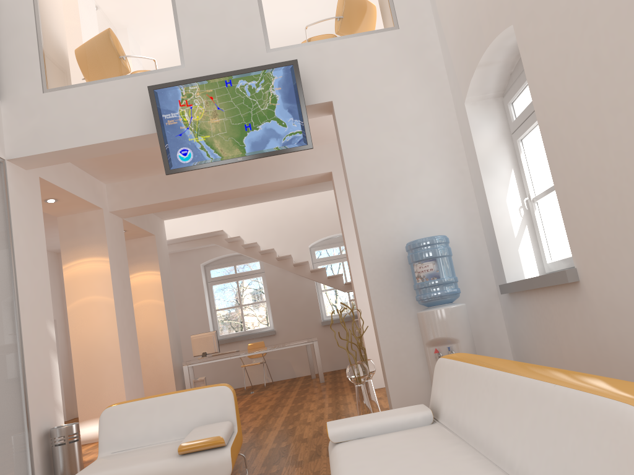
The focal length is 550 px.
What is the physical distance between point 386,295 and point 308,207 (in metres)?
6.83

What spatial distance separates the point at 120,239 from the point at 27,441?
359cm

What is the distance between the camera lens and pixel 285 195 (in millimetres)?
10141

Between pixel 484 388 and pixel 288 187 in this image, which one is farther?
pixel 288 187

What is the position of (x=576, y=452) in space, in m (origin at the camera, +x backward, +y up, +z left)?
(-1.35, -0.53, -0.64)

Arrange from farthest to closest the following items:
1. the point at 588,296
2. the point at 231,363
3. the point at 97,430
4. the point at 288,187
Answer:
the point at 231,363 > the point at 288,187 > the point at 97,430 > the point at 588,296

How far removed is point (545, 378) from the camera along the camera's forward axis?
165cm

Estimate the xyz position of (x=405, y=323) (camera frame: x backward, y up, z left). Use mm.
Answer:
(-4879, -762, -784)

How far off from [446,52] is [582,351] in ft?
9.85

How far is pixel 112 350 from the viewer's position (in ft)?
23.4

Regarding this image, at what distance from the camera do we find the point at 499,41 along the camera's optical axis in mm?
3998

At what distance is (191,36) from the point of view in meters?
5.36

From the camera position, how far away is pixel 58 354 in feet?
35.8

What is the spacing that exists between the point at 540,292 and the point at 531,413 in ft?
8.12

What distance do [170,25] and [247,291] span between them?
8.75 metres

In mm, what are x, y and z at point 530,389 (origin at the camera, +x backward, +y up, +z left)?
(-1691, -470, -657)

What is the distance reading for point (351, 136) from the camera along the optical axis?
5161mm

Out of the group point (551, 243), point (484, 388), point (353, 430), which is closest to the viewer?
point (484, 388)

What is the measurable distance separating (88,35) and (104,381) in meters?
4.23

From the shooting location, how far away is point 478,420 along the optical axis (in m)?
2.13

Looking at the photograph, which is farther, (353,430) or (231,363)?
(231,363)

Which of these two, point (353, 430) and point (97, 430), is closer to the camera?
point (353, 430)

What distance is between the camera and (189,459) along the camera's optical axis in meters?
3.08
